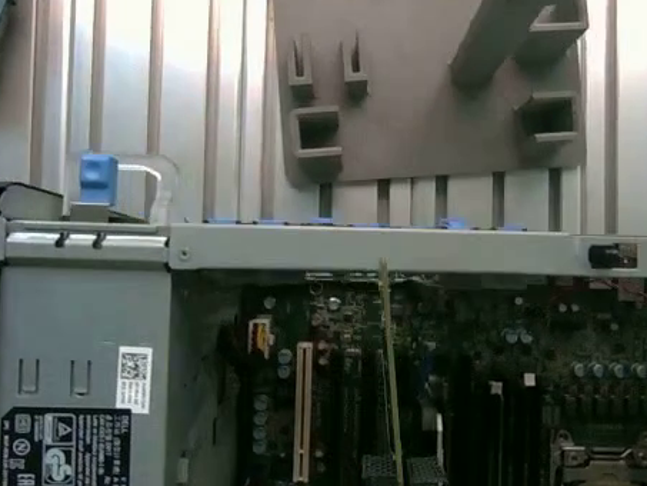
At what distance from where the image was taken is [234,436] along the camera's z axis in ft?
1.161

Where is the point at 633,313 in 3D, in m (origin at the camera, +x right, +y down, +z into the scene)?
(0.205, 0.046, 0.357)

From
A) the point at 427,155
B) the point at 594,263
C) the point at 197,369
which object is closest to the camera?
the point at 594,263

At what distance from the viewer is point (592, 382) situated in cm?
35.4

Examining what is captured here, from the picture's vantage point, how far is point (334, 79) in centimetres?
38.8

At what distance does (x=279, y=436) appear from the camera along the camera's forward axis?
1.176 ft

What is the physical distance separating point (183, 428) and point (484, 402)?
0.649 ft

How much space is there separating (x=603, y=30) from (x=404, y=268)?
289mm

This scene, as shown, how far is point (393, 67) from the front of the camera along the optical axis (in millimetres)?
387

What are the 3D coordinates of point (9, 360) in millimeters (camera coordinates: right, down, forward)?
(-121, 46, 224)

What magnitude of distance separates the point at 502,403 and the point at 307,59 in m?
0.254

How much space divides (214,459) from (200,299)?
100 millimetres

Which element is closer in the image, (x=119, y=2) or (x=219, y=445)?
(x=219, y=445)

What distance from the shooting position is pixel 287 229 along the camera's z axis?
218mm

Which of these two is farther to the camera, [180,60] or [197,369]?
[180,60]

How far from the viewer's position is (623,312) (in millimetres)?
357

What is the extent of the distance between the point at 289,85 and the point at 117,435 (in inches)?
9.95

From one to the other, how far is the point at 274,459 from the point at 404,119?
9.40 inches

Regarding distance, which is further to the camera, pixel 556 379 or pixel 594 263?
pixel 556 379

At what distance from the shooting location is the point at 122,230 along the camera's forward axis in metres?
0.225

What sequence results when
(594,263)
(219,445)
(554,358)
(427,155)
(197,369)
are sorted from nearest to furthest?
(594,263), (197,369), (219,445), (554,358), (427,155)

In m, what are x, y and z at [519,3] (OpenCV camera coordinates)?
(0.091, -0.111, 0.259)

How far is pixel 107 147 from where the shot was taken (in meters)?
0.398
